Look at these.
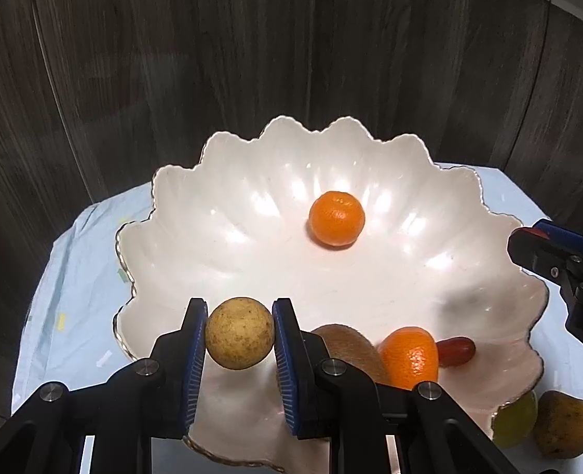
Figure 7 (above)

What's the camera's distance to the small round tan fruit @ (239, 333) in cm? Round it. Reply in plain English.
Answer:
10 cm from the camera.
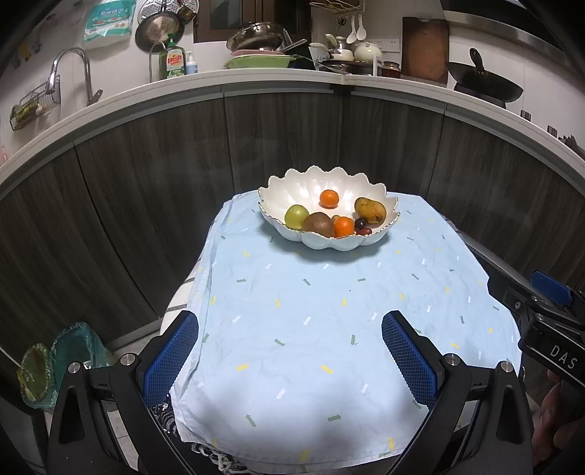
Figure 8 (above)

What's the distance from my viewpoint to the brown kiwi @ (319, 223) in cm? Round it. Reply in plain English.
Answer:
About 37 cm.
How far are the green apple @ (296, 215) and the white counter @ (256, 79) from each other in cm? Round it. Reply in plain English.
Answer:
I get 39 cm.
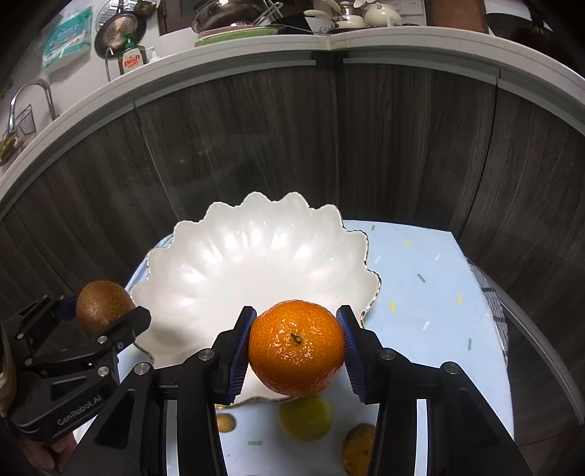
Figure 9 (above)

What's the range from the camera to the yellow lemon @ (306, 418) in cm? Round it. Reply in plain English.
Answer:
Estimated at 14 cm.
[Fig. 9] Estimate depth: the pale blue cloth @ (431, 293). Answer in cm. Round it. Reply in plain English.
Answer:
That's 25 cm.
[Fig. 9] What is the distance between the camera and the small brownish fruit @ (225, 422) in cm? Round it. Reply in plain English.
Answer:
Roughly 16 cm from the viewpoint.
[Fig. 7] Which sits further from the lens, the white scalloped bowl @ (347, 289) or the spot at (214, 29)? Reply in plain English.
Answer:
That's the spot at (214, 29).
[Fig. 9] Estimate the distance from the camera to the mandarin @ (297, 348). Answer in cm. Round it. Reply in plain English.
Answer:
The camera is 8 cm from the mandarin @ (297, 348).
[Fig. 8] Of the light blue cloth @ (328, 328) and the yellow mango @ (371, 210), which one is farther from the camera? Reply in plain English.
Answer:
The yellow mango is farther.
